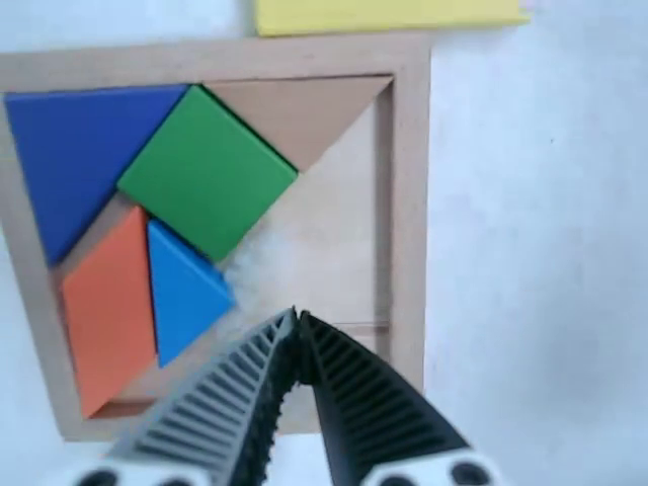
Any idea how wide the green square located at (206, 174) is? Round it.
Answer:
approximately 3cm
